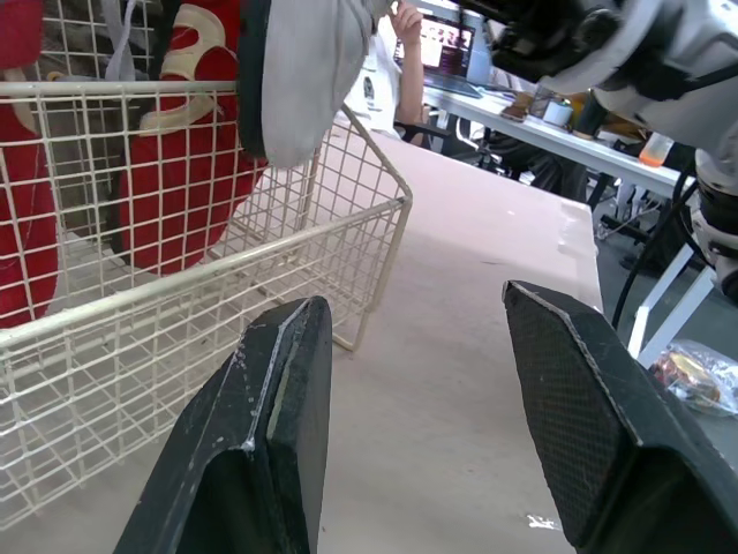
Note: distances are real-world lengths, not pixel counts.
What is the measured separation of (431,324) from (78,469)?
0.23m

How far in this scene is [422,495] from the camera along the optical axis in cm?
22.1

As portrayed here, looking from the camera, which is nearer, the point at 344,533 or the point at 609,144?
the point at 344,533

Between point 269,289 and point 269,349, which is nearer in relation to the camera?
point 269,349

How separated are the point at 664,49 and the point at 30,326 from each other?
0.885 feet

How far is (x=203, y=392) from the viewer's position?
0.06 metres

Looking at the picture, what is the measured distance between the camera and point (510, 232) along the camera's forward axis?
0.54 m

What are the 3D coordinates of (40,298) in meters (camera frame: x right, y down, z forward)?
(-0.136, 0.010, 0.183)

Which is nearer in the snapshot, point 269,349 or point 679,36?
point 269,349

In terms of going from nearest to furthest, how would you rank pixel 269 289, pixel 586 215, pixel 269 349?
1. pixel 269 349
2. pixel 269 289
3. pixel 586 215

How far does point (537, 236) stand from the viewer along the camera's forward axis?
21.56 inches

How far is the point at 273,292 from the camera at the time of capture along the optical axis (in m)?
0.32

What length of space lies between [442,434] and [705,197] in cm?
23.0

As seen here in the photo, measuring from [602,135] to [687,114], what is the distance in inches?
50.22

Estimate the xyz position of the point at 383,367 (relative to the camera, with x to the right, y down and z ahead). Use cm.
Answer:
(0.7, 6.0, 29.5)

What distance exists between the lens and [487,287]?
416mm

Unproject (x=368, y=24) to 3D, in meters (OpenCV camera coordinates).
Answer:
(-0.002, -0.094, 0.171)

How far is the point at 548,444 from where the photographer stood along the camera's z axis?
76mm

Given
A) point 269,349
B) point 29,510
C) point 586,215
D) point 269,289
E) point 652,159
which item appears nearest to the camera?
point 269,349

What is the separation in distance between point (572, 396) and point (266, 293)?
10.82 inches

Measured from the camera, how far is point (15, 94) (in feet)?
0.44

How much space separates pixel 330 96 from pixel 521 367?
0.13m

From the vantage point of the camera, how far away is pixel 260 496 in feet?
0.19
